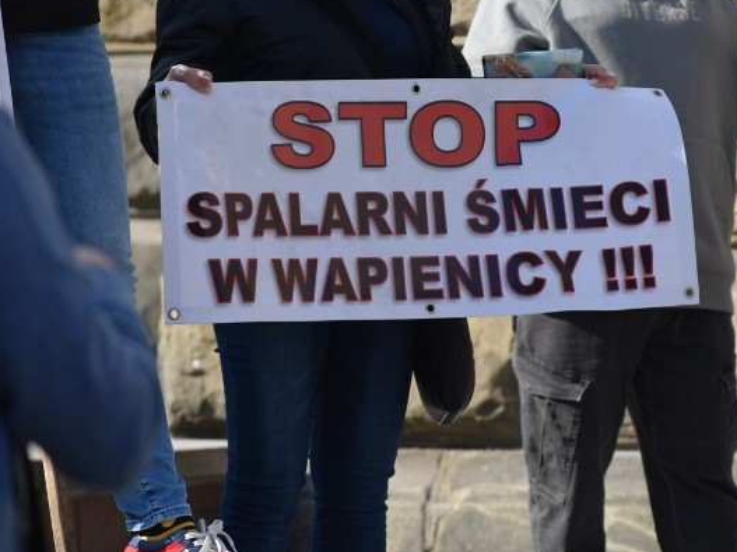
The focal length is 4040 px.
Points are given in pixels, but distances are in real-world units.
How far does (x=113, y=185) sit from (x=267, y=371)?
2.27 ft

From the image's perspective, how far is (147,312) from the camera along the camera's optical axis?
12337 millimetres

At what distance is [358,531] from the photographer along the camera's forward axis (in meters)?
7.49

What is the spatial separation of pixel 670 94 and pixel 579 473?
2.80ft

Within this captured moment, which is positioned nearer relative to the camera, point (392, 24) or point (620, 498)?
point (392, 24)

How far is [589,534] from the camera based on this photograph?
8918 millimetres

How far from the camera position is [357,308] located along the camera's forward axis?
7607 mm

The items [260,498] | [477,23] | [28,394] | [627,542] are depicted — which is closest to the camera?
[28,394]

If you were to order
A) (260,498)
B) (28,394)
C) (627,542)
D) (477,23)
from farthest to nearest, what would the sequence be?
(627,542) → (477,23) → (260,498) → (28,394)

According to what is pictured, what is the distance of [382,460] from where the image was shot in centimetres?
753

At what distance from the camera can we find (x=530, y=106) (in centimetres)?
814

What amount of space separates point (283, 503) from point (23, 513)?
3.63 m

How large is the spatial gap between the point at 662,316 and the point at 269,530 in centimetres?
177

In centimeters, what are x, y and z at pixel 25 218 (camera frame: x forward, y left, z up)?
(346, 29, 5)

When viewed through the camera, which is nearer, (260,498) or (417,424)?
(260,498)

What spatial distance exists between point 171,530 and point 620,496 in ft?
12.5

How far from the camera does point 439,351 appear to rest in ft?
25.5

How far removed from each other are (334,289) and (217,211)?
29 centimetres

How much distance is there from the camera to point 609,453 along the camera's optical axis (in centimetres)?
898

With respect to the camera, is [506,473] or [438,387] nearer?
[438,387]

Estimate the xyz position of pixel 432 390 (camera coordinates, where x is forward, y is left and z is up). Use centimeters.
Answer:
(776, -12, -22)

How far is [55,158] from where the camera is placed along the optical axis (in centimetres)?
777

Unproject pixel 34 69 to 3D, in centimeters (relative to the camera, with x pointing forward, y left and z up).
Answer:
(783, 65, 40)
